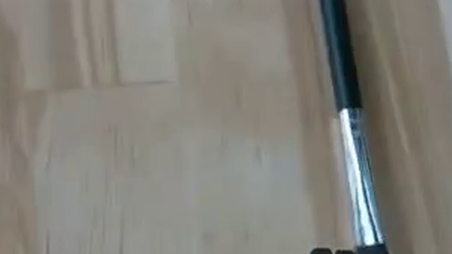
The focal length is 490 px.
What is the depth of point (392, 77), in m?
0.16
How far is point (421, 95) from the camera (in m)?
0.16
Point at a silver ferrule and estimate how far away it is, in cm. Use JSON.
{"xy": [368, 233], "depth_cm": 15.0}
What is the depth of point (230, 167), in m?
0.15
